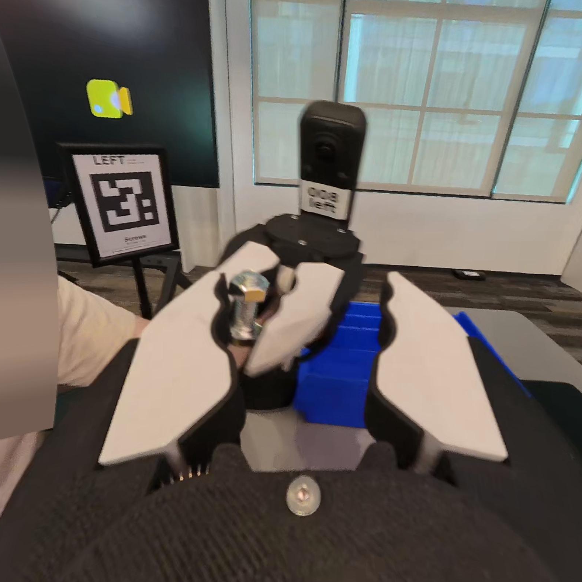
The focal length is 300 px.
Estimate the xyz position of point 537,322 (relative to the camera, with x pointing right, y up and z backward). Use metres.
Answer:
(1.869, -0.243, -2.134)

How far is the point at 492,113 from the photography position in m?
2.455

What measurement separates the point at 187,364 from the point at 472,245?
3.371 m

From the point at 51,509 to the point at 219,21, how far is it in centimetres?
299.8

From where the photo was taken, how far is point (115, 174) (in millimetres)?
804

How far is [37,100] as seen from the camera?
4.343ft

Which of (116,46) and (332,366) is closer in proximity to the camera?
(332,366)

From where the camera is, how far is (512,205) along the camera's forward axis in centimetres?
267.3

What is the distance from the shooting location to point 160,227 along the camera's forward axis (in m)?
0.932

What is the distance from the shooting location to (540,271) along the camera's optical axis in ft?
9.509

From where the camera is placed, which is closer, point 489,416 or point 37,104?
point 489,416

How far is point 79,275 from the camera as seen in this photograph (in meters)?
2.661

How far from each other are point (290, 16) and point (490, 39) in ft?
5.236

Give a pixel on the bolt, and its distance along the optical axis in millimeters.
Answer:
(245, 302), 136 millimeters

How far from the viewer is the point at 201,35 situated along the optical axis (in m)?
1.162

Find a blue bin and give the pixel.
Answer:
[337,375]

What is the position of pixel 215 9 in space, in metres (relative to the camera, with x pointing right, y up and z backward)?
(-0.532, 2.009, -2.145)

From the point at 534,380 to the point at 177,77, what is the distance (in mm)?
1547

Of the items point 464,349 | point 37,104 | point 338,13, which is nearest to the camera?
point 464,349
